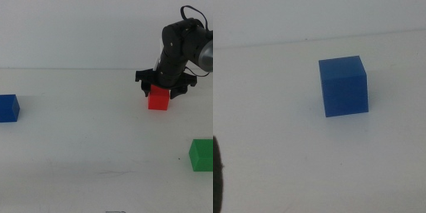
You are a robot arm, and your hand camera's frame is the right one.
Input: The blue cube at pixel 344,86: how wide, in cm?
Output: 5.0
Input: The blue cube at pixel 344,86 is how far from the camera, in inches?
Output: 16.5
